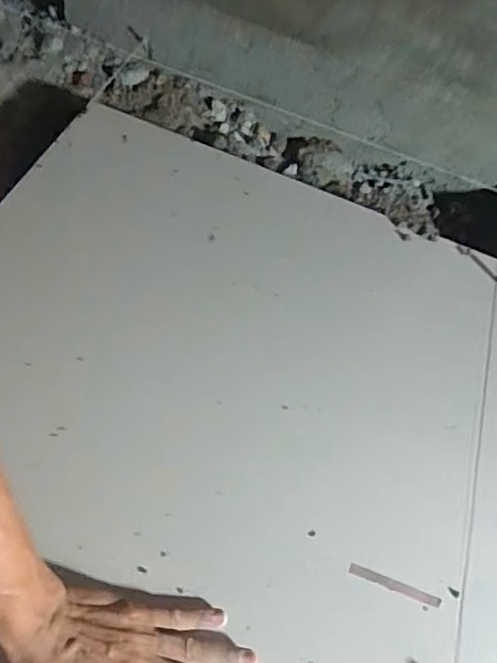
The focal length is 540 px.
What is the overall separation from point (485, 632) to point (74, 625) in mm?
353

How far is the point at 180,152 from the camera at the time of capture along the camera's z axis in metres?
0.754

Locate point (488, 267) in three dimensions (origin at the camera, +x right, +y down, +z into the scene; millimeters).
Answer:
(297, -75, 721)

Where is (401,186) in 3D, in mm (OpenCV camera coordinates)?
(229, -216, 881)

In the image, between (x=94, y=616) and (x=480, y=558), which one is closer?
(x=94, y=616)

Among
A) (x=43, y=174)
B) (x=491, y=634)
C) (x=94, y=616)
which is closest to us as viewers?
(x=94, y=616)

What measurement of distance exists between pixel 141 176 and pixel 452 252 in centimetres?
41.5

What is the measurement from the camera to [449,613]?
471 millimetres

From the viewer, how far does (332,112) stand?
0.863 meters

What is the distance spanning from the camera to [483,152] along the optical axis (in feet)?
2.702

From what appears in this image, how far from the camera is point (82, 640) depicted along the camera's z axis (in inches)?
14.08

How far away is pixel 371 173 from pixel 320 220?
0.223 metres

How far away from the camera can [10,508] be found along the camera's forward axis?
32.4 cm

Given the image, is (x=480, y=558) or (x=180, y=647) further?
(x=480, y=558)

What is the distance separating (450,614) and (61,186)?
0.638 metres

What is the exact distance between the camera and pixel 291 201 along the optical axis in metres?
0.737

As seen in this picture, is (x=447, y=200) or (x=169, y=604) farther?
(x=447, y=200)

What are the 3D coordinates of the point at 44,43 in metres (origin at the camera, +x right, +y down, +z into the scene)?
(-0.338, -0.463, 0.902)

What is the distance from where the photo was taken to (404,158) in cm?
86.8

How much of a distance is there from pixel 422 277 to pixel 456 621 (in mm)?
386

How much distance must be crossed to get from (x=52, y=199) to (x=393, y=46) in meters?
0.493

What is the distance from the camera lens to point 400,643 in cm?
44.8

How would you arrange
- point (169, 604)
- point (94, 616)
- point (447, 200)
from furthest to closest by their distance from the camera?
point (447, 200), point (169, 604), point (94, 616)
